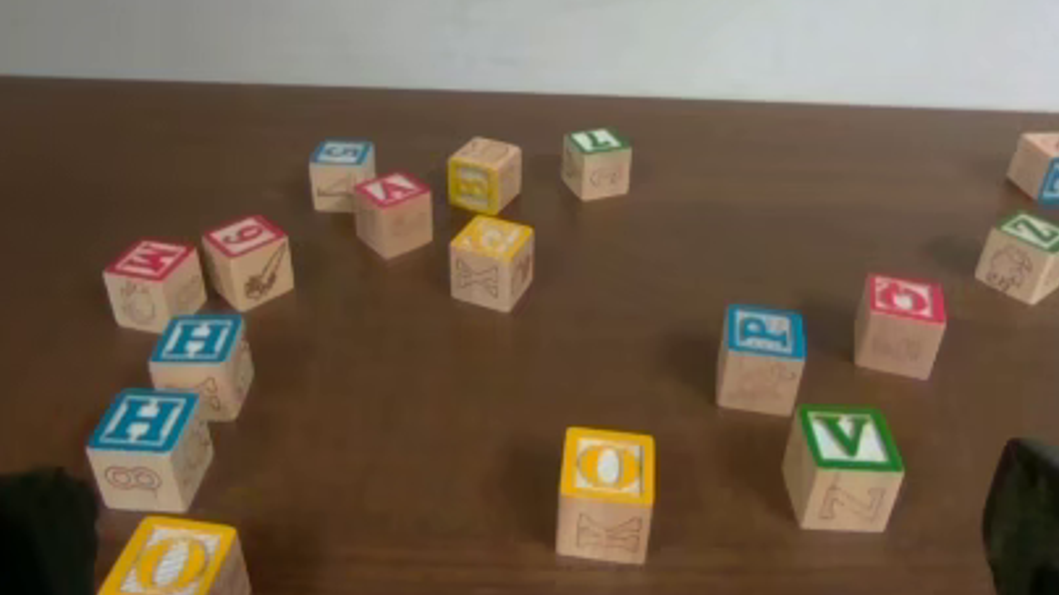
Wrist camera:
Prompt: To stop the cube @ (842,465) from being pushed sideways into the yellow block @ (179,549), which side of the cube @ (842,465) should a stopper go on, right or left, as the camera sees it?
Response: Left

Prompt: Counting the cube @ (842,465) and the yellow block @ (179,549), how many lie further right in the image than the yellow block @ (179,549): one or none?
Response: One

